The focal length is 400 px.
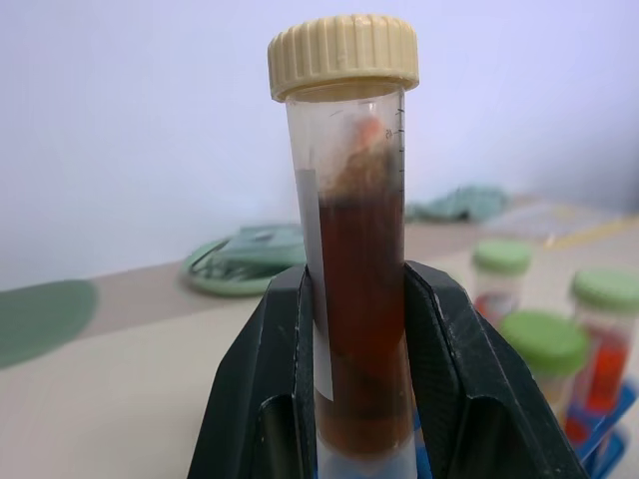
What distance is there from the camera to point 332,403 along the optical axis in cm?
9.6

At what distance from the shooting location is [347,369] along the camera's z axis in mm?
91

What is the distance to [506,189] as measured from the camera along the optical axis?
81.7 centimetres

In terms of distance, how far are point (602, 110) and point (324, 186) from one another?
1.03 meters

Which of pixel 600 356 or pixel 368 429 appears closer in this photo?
pixel 368 429

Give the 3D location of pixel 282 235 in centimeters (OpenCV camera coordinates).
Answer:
(-5.2, -0.7, 54.0)

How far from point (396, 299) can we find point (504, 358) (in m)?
0.03

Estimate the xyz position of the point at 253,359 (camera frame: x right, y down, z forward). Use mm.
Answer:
(-11, 19, 64)

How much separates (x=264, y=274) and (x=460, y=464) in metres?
0.44

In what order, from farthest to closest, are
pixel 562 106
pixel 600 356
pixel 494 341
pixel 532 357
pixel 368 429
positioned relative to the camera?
pixel 562 106
pixel 600 356
pixel 532 357
pixel 368 429
pixel 494 341

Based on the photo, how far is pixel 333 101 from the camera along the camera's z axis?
0.251ft

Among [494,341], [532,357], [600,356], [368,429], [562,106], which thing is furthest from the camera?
[562,106]

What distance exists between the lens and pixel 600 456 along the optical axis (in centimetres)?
22.4

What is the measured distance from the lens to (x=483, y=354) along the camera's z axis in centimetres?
6.2

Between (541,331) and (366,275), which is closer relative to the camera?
(366,275)

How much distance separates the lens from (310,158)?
8.2cm

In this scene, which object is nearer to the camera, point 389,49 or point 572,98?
point 389,49

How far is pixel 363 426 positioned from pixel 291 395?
4.6cm

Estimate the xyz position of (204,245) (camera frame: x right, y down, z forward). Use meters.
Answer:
(-0.170, 0.008, 0.581)

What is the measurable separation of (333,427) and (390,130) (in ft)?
0.24

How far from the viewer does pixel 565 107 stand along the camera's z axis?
822 mm

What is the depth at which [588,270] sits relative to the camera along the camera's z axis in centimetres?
21.3

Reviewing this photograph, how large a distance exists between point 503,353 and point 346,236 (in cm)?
3.6
